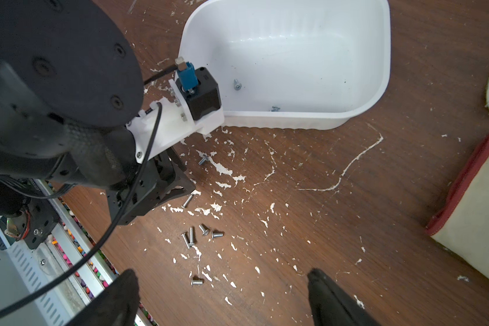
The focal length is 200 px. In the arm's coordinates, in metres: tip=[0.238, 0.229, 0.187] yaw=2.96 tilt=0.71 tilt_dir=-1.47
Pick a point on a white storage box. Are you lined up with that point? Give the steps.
White storage box: at (305, 53)
Where the gripper would land if it went straight down: (253, 240)
Offset right in the image ≈ 0.085 m
Offset up in the image ≈ 0.248 m
Image right, in the arm's axes = (cos(yaw), sin(yaw)) = (cos(2.96), sin(2.96)) = (-0.984, 0.181)
Image up, in the arm's axes = (-sin(yaw), cos(yaw)) = (-0.181, -0.984)
Move = offset right × image right + offset up × image up = 0.085 × (-0.984, 0.181) + 0.248 × (-0.181, -0.984) = (-0.129, -0.229) m
Goal = tip + move = (0.238, 0.229) + (-0.129, -0.229) = (0.109, 0.000) m
Length of the move = √((-0.129)² + (-0.229)²) = 0.263 m
Lined up (within 0.02 m)? 0.263 ≥ 0.02, so no
